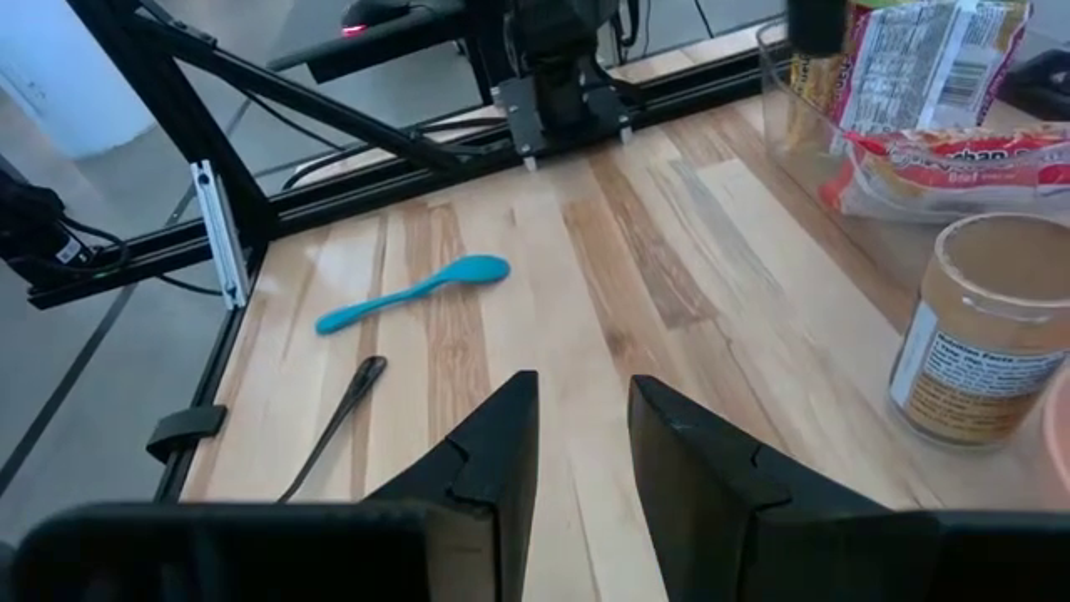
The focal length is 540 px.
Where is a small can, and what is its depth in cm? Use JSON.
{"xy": [987, 343], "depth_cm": 22.4}
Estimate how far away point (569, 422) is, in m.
0.350
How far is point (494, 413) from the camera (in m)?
0.083
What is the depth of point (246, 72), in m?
0.498
